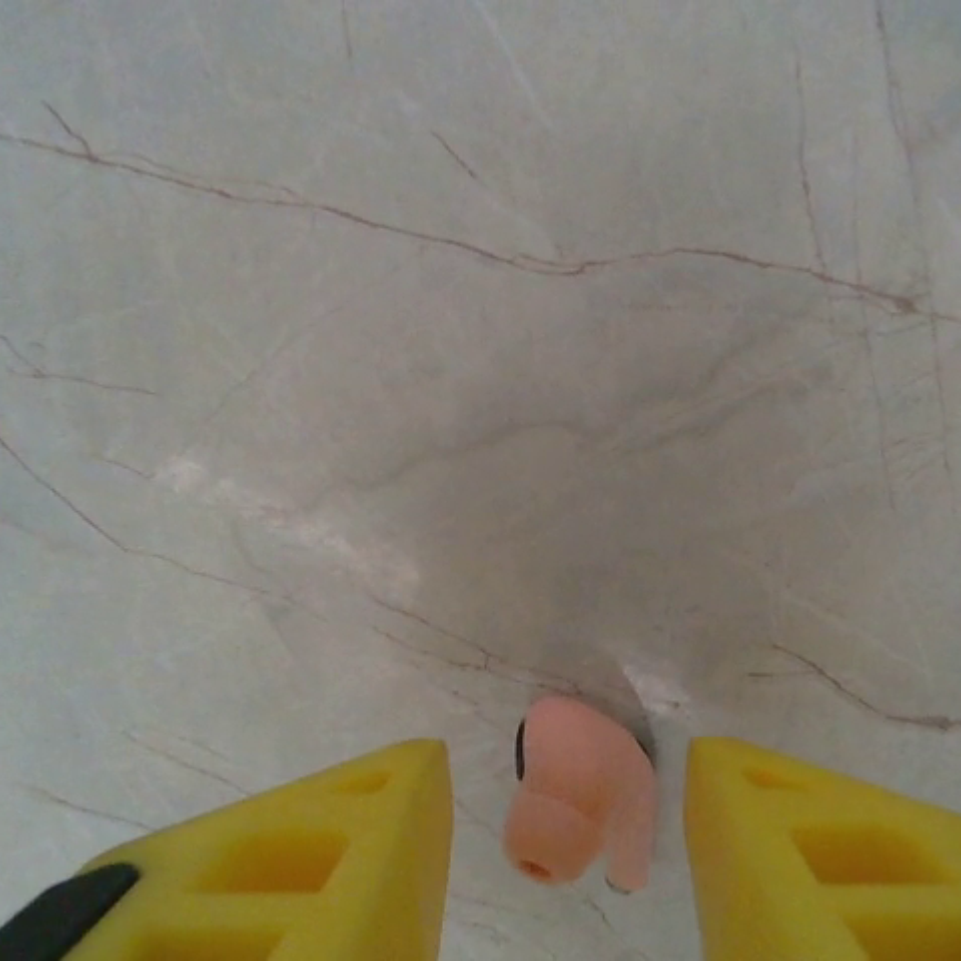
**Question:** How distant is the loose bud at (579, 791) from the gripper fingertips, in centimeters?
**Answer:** Roughly 0.8 centimeters.

